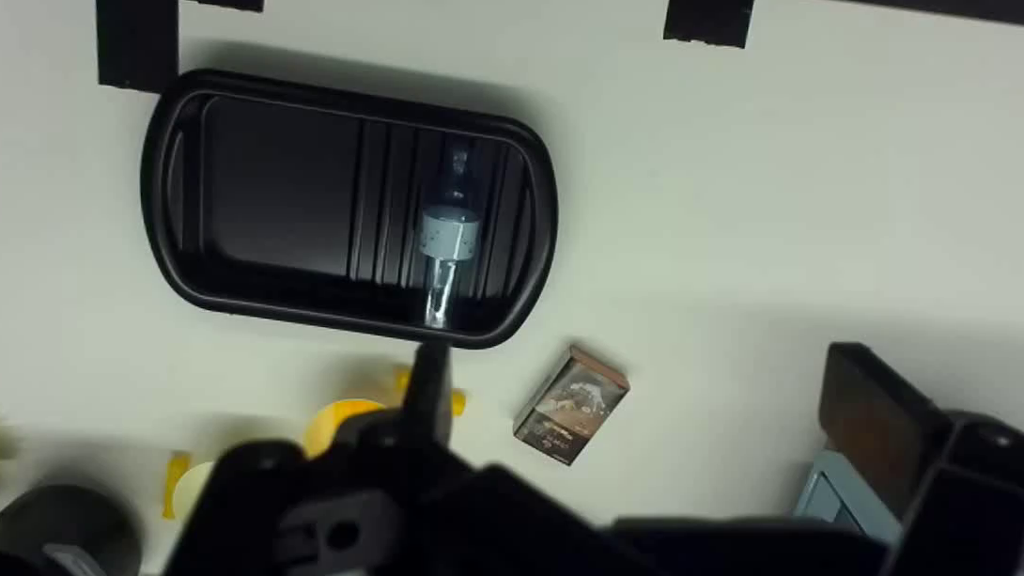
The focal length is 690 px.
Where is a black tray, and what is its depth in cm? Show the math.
Position in the image: (282, 191)
Edge pixels: (140, 179), (556, 242)
Apparent size = √((556 - 140)² + (242 - 179)²) = 421 px
Actual size ≈ 25.7 cm
Distance from the camera = focal length · actual size / apparent size = 690 · 25.7 / 421 = 42.1 cm
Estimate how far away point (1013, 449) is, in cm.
11.1
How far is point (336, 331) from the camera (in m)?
0.48
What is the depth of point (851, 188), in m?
0.44
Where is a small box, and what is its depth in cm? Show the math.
Position in the image: (572, 406)
Edge pixels: (537, 450), (604, 361)
Apparent size = √((604 - 537)² + (450 - 361)²) = 111 px
Actual size ≈ 8.0 cm
Distance from the camera = focal length · actual size / apparent size = 690 · 8.0 / 111 = 49.7 cm
